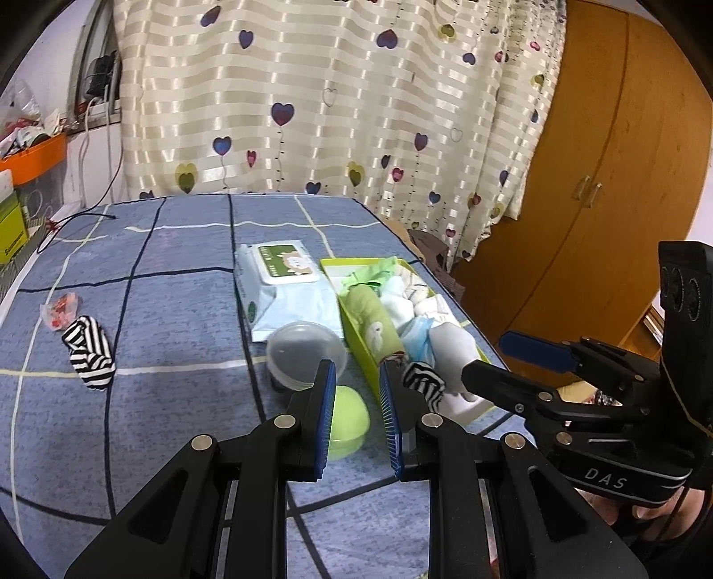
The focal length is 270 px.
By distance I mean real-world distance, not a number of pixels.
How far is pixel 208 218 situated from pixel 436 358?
0.471 meters

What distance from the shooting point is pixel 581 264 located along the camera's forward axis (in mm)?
709

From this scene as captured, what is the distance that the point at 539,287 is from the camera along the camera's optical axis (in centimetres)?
87.4

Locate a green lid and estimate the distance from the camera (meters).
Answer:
(347,418), 0.192 meters

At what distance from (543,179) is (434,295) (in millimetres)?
831

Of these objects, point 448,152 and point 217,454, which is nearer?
point 217,454

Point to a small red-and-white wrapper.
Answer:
[60,307]

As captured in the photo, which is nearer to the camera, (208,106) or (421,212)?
(208,106)

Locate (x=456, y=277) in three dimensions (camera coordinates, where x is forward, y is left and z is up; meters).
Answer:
(1.234, -0.481, 0.104)

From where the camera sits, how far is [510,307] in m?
1.001

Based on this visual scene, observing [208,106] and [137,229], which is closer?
[137,229]

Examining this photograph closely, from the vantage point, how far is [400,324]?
0.343 metres

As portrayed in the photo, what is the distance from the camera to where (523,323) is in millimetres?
954

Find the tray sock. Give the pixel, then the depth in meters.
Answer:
(422,382), 0.263 meters

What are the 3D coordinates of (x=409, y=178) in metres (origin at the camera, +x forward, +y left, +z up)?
(0.874, -0.191, 0.417)

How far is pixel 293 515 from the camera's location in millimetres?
165

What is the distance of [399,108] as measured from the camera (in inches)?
24.62

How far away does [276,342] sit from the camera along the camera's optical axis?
0.756 feet

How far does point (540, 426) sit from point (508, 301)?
1.075m

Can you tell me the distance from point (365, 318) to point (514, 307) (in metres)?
0.932

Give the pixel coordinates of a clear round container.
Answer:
(308, 348)
